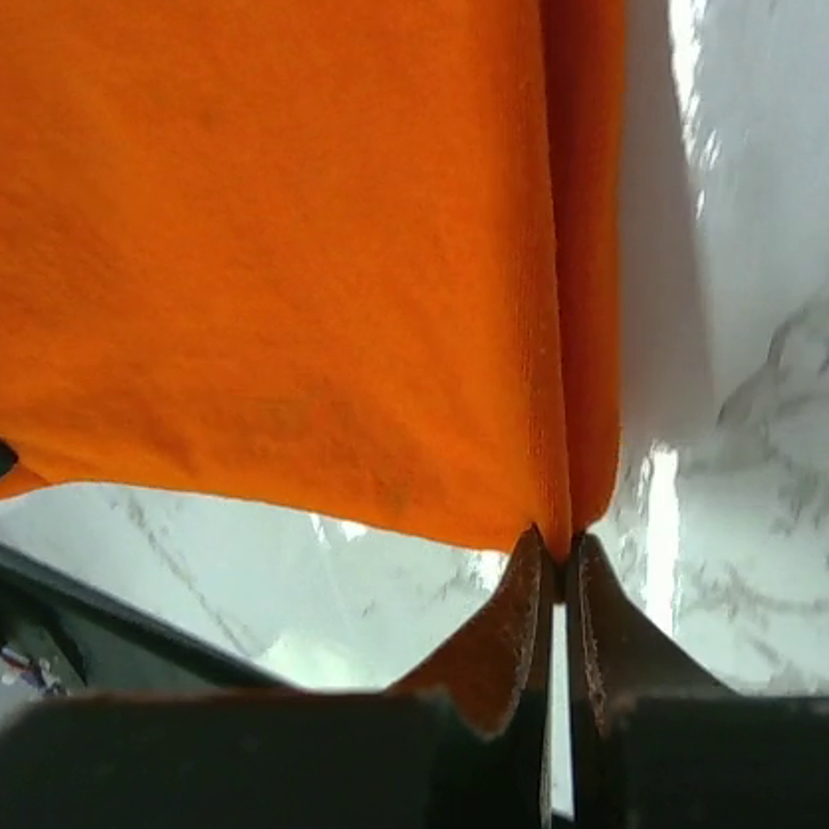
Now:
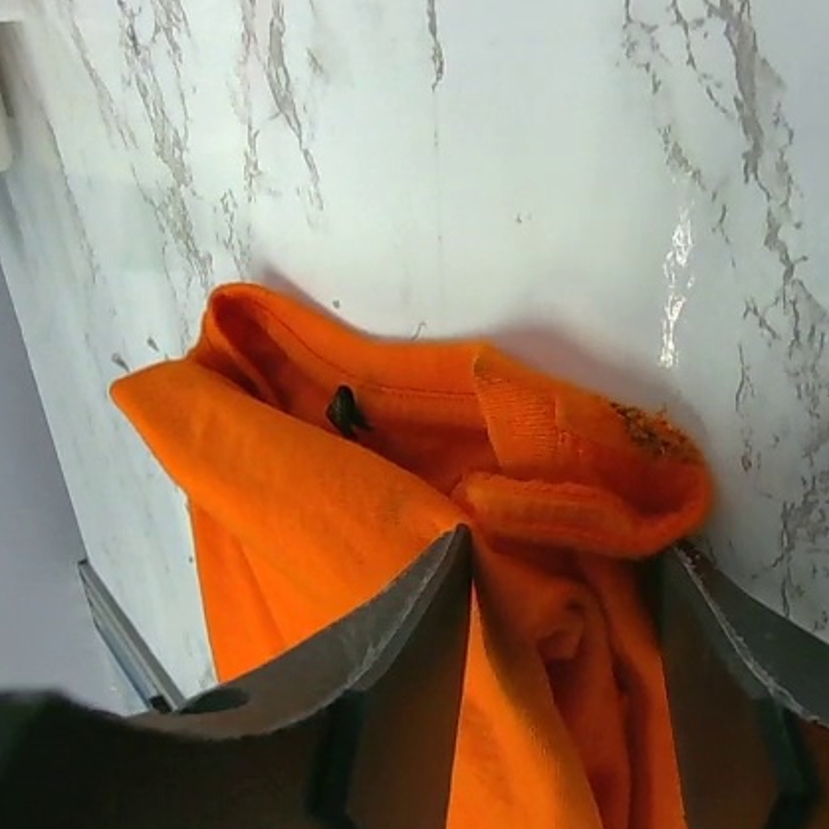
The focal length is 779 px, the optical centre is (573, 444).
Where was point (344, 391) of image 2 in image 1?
out of view
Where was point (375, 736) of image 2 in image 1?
on the gripper
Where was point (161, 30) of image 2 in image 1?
out of view
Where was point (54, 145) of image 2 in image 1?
out of view
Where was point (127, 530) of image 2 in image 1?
out of view
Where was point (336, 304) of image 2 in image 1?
out of view
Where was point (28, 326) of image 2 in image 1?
out of view
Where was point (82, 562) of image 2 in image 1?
out of view
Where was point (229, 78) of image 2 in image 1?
out of view
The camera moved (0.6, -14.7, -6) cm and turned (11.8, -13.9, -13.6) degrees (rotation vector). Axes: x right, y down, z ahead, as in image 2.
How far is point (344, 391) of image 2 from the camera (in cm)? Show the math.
Match in image 1: out of view, so can't triangulate
Depth ≈ 20.0 cm
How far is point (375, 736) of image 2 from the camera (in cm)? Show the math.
Match in image 1: it moves with the camera, so can't triangulate
Depth ≈ 7.4 cm
